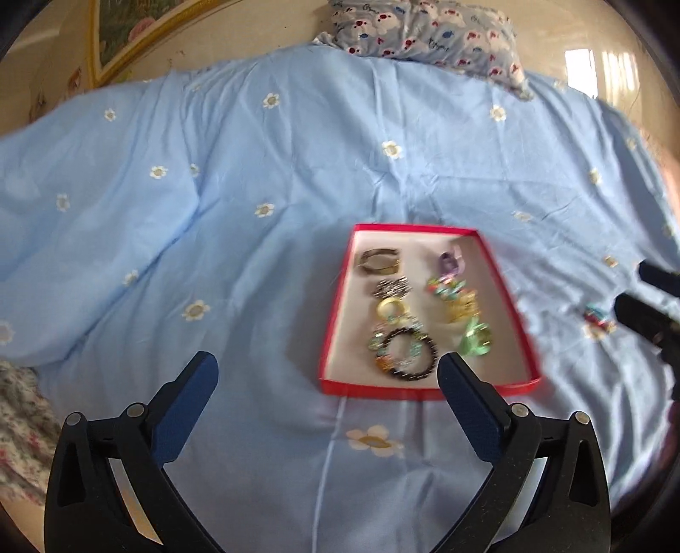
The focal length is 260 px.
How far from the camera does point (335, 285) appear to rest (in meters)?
0.35

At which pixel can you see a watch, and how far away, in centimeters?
(380, 262), 36.8 centimeters

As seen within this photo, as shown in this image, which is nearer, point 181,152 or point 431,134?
point 431,134

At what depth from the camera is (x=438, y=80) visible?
0.47 m

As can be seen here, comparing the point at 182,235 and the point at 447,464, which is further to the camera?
the point at 182,235

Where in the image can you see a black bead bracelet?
(410, 355)

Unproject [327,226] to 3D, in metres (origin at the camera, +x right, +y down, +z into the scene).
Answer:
(0.000, -0.107, 0.517)

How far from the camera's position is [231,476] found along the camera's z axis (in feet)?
0.50

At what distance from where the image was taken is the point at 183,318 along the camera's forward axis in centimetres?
35.7

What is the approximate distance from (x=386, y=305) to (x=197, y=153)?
68.7cm

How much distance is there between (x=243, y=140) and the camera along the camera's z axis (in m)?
0.59

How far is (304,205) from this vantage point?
1.884 ft

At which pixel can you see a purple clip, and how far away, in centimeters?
(452, 262), 33.8 centimeters

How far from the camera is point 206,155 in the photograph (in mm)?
631

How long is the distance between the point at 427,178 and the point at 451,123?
6.54 inches

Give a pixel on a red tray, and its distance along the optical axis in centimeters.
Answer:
(335, 314), 28.1 centimeters

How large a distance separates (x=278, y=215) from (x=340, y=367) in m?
0.41

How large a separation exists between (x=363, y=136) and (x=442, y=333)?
1.507 feet

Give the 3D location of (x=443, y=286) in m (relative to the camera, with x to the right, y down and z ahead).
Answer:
(0.153, 0.008, 0.325)

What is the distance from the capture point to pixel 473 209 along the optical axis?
0.47 meters

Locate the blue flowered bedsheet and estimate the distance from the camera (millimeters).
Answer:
(212, 212), 638 millimeters

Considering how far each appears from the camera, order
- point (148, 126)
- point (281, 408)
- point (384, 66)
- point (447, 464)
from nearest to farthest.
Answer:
1. point (447, 464)
2. point (281, 408)
3. point (384, 66)
4. point (148, 126)
